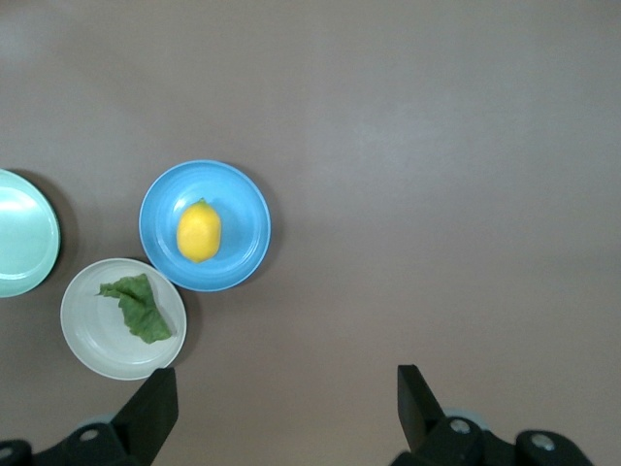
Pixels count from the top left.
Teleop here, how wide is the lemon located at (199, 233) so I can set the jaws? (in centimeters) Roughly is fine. The breadth of the lemon located at (199, 233) is about 6 centimeters.
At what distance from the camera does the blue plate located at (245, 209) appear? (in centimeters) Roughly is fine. From where the picture was taken, the blue plate located at (245, 209) is about 57 centimeters away.
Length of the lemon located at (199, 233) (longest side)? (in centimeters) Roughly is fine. The real-world length of the lemon located at (199, 233) comes to approximately 9 centimeters.
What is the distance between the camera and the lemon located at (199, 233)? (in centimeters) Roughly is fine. Relative to the camera, the lemon located at (199, 233) sits at a depth of 52 centimeters.
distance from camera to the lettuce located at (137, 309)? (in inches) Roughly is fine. The lettuce located at (137, 309) appears at a camera distance of 23 inches.
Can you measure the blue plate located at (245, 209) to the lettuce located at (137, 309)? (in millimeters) The actual distance between the blue plate located at (245, 209) and the lettuce located at (137, 309) is close to 227 millimeters.
